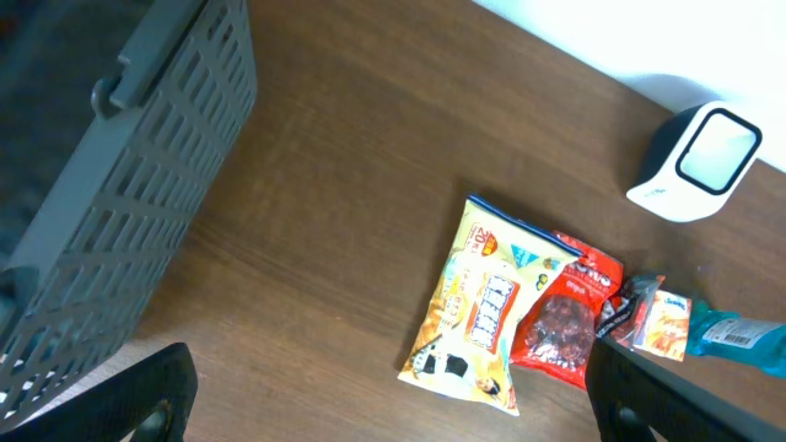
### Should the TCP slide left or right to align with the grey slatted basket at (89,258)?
left

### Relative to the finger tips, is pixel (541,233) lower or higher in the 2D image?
higher

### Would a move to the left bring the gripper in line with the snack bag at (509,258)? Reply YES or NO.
NO

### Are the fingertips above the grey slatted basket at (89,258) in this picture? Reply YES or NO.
NO

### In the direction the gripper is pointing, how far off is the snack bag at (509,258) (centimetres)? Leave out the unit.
30.3

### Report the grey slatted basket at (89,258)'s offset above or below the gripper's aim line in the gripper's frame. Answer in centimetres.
down by 5.2

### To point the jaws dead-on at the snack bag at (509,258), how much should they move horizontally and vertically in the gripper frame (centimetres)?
right by 12.4; down by 15.5

